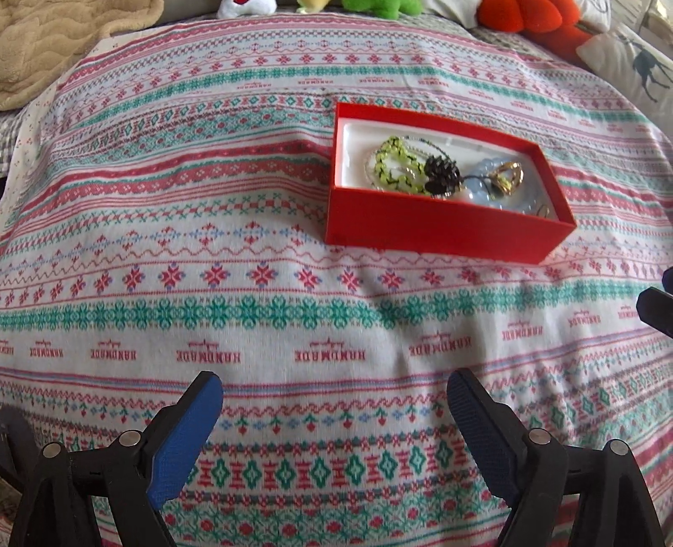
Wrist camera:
Prompt: Point to a dark pinecone-like charm. If it isn't there, say can't see it.
Response: (440, 171)

Prompt: Find the red box. Give the pixel, then the depth in inches. If it isn't there, say can't see it.
Response: (438, 223), 7.2 inches

